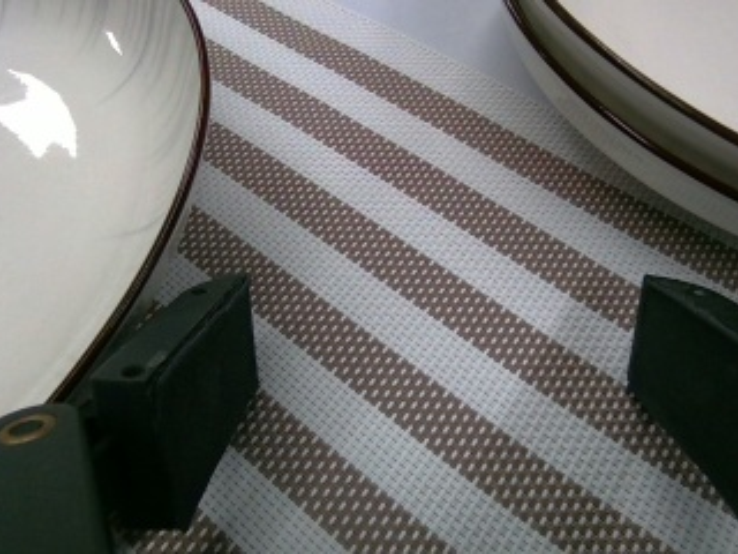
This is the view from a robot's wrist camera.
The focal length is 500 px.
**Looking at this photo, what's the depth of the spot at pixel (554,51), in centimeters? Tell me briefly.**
I'd estimate 9.7 centimetres.

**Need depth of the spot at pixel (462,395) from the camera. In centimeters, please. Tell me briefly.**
It's about 9.9 centimetres away.

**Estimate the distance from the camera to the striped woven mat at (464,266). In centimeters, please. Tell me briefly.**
Roughly 11.3 centimetres.

